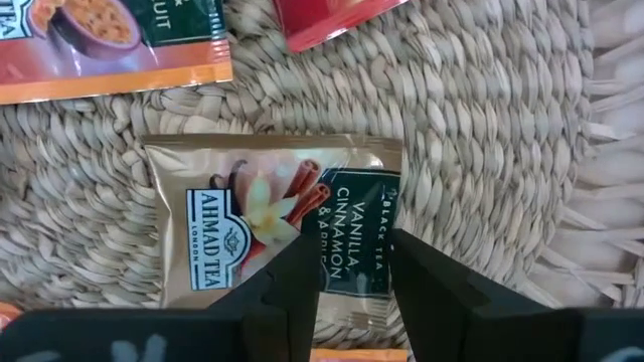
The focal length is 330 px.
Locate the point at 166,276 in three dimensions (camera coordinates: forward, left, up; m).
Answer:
(0.100, 0.048, -0.029)

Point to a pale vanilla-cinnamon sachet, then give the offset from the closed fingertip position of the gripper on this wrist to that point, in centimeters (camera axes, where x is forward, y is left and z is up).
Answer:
(268, 218), offset (-1.4, 2.7, 0.8)

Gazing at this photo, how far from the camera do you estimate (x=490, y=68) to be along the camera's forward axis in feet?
0.331

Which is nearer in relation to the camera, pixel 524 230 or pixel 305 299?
pixel 305 299

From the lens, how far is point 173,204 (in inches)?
3.75

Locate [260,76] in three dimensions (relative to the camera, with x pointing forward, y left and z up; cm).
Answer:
(10.0, 1.9, 3.2)

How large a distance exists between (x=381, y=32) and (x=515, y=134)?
0.177 feet

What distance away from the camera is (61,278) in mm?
112

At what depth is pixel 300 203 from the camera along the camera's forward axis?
0.311 ft

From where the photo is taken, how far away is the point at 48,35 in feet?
0.296

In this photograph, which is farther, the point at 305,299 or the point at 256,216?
the point at 256,216

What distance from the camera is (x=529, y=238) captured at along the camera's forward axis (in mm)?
112

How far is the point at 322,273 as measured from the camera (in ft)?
0.333

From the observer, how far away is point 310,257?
8.4 cm

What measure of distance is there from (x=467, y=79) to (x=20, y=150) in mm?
142

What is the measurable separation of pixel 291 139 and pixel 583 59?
0.094 metres

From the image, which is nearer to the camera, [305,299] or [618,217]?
[305,299]
